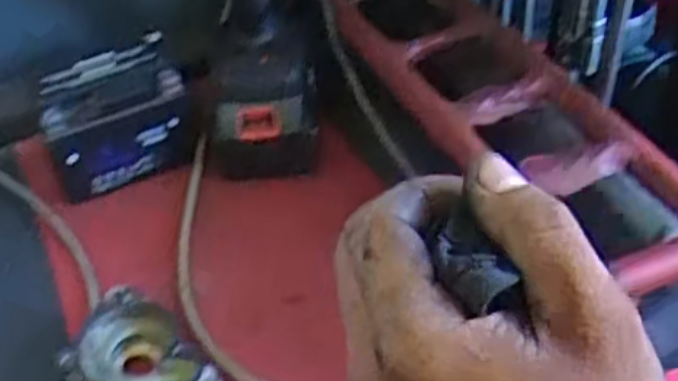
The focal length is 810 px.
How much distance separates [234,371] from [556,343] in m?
0.290

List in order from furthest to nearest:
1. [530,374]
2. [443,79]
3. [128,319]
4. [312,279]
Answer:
1. [443,79]
2. [312,279]
3. [128,319]
4. [530,374]

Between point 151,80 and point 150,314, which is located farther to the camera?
point 151,80

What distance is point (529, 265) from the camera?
0.786ft

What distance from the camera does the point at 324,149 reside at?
59.3 cm

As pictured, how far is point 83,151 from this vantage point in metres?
0.582

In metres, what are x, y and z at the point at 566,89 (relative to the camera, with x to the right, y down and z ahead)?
(0.148, -0.066, 0.553)

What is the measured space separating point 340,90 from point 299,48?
0.043 metres

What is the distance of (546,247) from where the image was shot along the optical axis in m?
0.239

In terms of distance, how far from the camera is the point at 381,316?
0.776 feet

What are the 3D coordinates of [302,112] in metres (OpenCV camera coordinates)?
(-0.027, -0.057, 0.597)

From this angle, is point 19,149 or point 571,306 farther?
point 19,149

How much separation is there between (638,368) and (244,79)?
0.398m

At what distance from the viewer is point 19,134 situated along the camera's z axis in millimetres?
671

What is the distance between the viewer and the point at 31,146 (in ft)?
2.165

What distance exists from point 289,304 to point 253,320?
0.027 metres

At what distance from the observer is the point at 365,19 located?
1.973 ft

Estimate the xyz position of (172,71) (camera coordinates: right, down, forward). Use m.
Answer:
(-0.123, -0.087, 0.589)

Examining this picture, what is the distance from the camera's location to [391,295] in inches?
9.33

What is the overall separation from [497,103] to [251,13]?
0.181m

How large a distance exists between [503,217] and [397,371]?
55 millimetres

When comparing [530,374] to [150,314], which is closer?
[530,374]

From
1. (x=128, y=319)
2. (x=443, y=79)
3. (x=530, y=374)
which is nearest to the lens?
(x=530, y=374)
